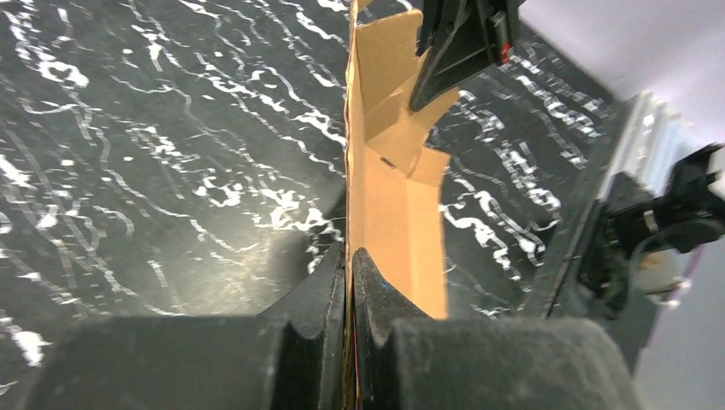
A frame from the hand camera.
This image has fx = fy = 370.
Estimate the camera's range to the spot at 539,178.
0.486 meters
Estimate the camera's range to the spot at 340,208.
0.390 meters
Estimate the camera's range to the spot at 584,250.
0.462 meters
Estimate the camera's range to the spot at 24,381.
0.272 meters
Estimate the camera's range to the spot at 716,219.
0.368 meters
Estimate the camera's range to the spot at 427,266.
0.370 meters
